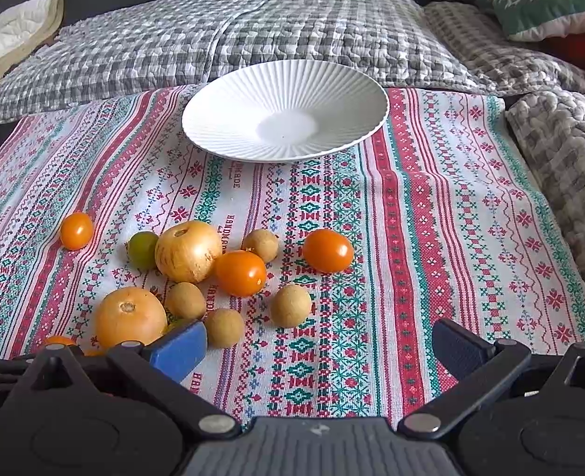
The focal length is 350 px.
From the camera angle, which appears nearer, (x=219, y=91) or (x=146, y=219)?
(x=146, y=219)

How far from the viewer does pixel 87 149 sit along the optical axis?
376 millimetres

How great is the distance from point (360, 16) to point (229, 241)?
446mm

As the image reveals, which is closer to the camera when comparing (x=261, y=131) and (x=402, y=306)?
(x=402, y=306)

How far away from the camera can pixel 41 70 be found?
19.44 inches

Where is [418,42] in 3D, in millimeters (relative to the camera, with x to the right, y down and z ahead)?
(172, -275, 410)

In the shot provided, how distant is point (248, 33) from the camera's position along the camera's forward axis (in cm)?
43.5

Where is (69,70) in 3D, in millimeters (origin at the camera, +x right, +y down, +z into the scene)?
(-392, -287, 461)

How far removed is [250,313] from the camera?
0.758ft

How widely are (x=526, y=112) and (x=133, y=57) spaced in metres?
0.540

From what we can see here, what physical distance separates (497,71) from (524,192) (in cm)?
21.3

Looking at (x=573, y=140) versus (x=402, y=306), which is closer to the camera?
(x=402, y=306)

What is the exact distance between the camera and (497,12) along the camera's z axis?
429 mm

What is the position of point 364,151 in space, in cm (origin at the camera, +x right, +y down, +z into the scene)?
(7.0, -8.5, 33.1)

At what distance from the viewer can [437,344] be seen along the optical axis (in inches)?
5.06

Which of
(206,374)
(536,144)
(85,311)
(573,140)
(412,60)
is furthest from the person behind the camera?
(412,60)

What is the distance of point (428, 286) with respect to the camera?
0.225m

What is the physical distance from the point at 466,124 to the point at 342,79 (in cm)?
15.3

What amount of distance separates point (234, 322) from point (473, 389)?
16.3 centimetres

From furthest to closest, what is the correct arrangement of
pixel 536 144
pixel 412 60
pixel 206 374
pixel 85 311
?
pixel 412 60
pixel 536 144
pixel 85 311
pixel 206 374

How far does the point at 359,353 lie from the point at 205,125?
25.8 centimetres

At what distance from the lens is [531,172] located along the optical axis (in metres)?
0.308

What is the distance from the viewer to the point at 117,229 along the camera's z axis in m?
0.281
